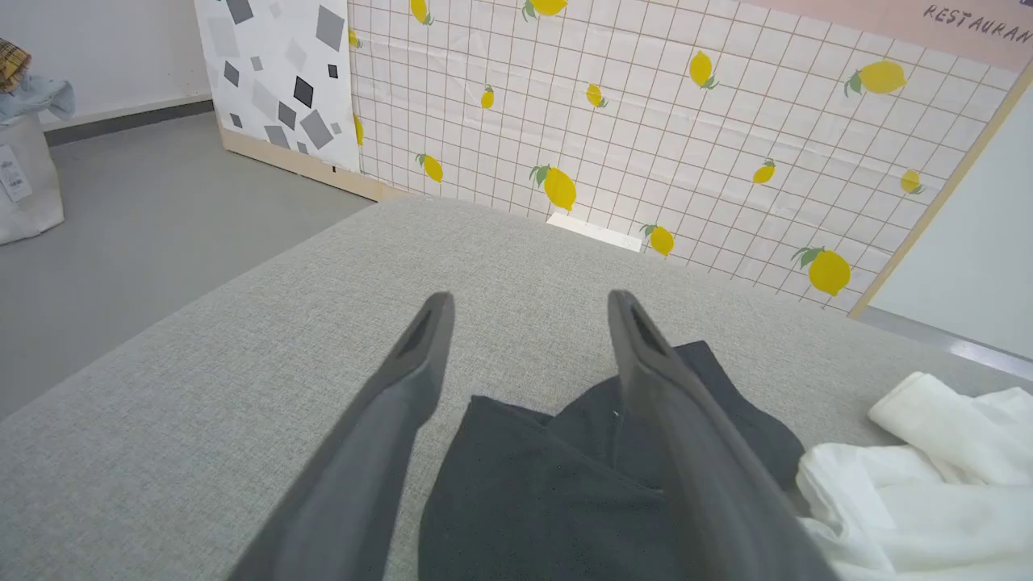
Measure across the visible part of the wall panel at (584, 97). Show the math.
Actual size ≈ 124.6 cm
Edge pixels: (356, 35), (936, 194)
Size in the image = √((936 - 356)² + (194 - 35)²) = 601 px
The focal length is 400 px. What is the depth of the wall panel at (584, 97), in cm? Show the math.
Depth = focal length · actual size / size in the image = 400 · 124.6 / 601 = 82.9 cm
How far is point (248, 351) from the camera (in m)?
0.239
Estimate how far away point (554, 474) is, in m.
0.189
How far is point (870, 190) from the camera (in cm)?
71.6
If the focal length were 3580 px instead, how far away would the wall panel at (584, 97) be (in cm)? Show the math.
Depth = focal length · actual size / size in the image = 3580 · 124.6 / 601 = 742.2 cm
